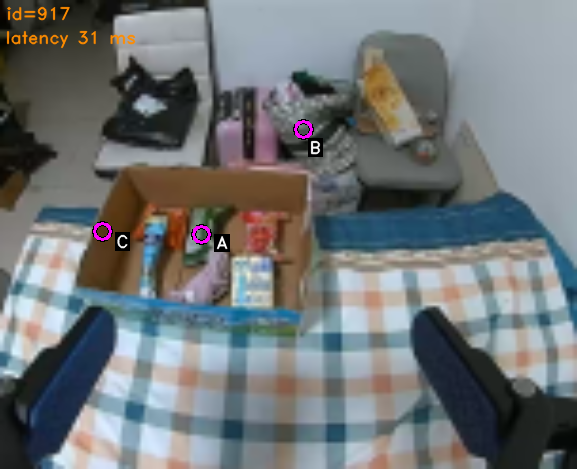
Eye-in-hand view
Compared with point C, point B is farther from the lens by 635 millimetres.
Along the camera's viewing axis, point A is 593 millimetres out.
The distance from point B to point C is 810 millimetres.
